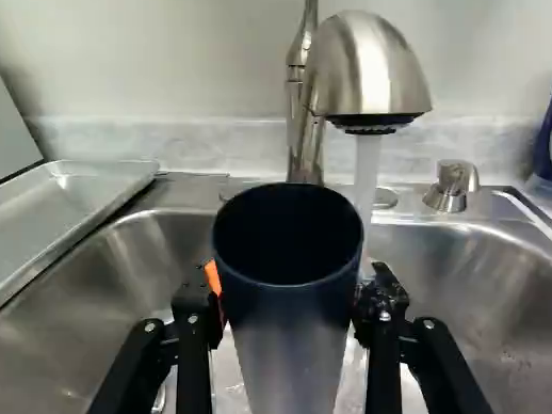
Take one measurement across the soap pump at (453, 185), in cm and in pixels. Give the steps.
Physical size ≈ 6.9 cm
Edges: (443, 211), (464, 160)
Size in the image = sqrt((464 - 443)^2 + (211 - 160)^2) = 55 px
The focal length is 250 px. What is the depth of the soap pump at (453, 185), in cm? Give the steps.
Depth = focal length * physical size / size in the image = 250 * 6.9 / 55 = 31.4 cm
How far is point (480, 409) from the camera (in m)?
0.084
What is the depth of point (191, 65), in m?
0.401
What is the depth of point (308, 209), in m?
0.163
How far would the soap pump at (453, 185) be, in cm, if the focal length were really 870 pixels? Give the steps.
Depth = focal length * physical size / size in the image = 870 * 6.9 / 55 = 109.1 cm
